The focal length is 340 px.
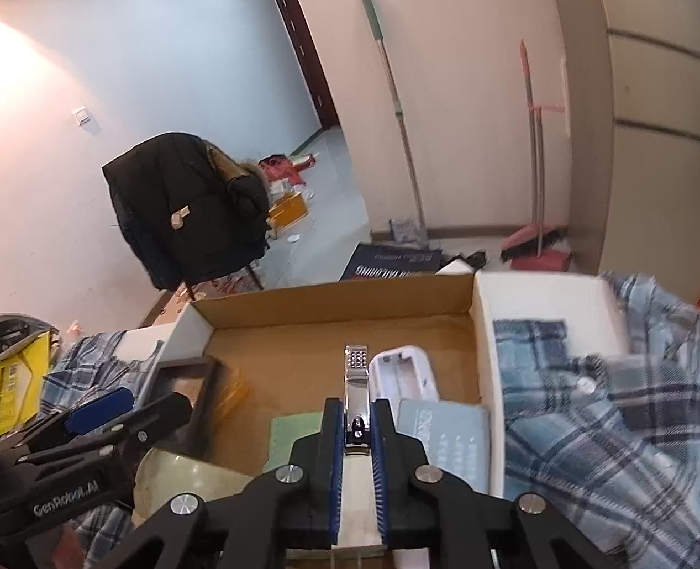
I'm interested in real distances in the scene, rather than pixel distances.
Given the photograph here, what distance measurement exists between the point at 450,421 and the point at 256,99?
3353mm

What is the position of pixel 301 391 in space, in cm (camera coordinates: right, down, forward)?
(-3.4, 7.4, 22.6)

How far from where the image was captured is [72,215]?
129.0 cm

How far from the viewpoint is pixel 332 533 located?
58 mm

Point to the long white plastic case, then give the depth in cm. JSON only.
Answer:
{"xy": [402, 378], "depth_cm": 20.1}

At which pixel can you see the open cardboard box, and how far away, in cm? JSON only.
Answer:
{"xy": [341, 295], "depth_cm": 24.3}

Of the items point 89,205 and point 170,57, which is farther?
point 170,57

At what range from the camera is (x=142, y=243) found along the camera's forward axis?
1.231 metres

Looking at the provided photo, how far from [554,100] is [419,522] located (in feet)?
4.708

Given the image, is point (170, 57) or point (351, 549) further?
point (170, 57)

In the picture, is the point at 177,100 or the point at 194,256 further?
the point at 177,100

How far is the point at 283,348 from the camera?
0.260 metres

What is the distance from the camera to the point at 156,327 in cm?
36.5

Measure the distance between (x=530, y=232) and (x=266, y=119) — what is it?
2715 mm

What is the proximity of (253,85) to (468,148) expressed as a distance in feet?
7.992

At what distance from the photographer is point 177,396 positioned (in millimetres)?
159

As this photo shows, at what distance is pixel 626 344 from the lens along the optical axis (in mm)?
184

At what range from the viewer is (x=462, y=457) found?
133 millimetres

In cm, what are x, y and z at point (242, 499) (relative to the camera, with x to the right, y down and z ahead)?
(-2.4, 4.6, 6.0)
